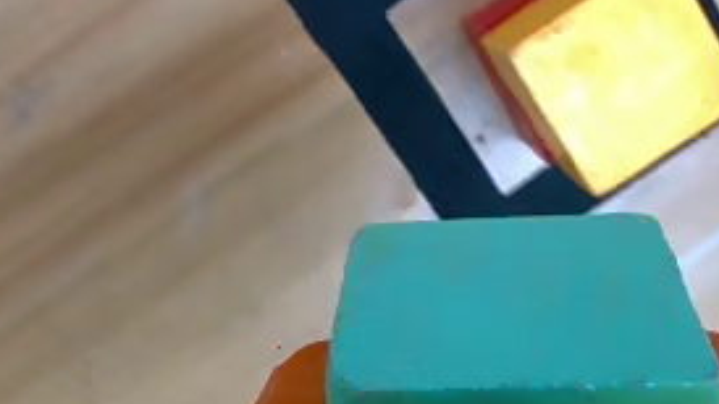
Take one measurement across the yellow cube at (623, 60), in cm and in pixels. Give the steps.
Real size ≈ 4.3 cm
Opposite edges: (530, 122), (702, 10)
Apparent size = √((702 − 530)² + (122 − 10)²) = 205 px
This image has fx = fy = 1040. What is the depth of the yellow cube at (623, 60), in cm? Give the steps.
Depth = focal length × real size ÷ apparent size = 1040 × 4.3 ÷ 205 = 21.8 cm
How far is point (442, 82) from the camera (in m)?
0.296
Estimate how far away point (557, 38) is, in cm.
21.7
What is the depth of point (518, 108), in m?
0.300
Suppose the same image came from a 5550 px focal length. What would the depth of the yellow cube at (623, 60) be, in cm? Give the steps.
Depth = focal length × real size ÷ apparent size = 5550 × 4.3 ÷ 205 = 116.4 cm
